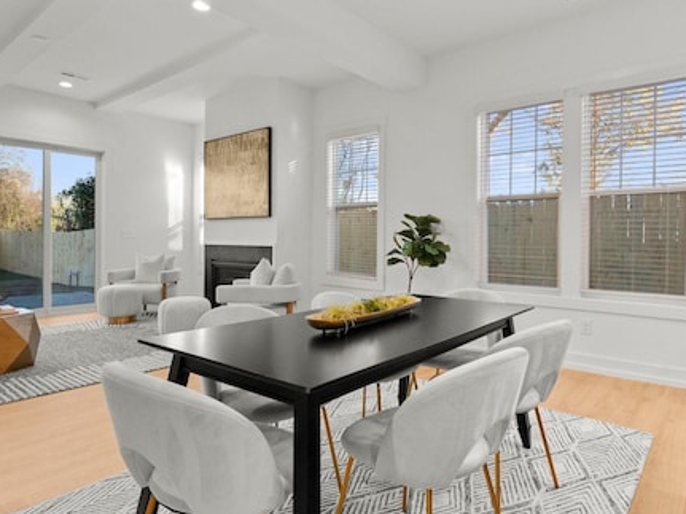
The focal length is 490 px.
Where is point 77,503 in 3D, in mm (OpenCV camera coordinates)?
(-1102, 1020, 2108)

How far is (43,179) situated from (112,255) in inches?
54.6

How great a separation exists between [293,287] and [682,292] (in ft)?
11.3

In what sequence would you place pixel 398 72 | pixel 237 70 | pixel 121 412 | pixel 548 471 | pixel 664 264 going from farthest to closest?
pixel 237 70 → pixel 398 72 → pixel 664 264 → pixel 548 471 → pixel 121 412

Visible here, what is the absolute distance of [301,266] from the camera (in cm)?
609

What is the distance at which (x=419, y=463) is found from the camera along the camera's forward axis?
4.40 feet

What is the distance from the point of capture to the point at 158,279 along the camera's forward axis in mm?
6619

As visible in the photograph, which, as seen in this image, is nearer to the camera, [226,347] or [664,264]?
[226,347]

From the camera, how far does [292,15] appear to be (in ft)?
11.4

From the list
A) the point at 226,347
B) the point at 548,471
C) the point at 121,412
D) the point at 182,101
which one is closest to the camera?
the point at 121,412

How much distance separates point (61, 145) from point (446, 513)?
7020 millimetres

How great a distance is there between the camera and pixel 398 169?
5.23 m

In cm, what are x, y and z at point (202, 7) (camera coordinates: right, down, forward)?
(-114, -203, 394)

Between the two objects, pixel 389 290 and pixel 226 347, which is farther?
pixel 389 290

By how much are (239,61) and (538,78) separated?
3.02 m

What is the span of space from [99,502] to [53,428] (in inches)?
40.8

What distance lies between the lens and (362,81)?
556cm

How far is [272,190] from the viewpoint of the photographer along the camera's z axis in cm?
586

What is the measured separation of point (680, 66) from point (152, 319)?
6.11 metres

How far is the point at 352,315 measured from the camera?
6.64 feet

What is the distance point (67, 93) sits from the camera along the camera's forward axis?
668cm

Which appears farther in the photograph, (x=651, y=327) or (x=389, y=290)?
(x=389, y=290)

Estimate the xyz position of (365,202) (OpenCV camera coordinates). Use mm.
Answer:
(261, -633, 5650)
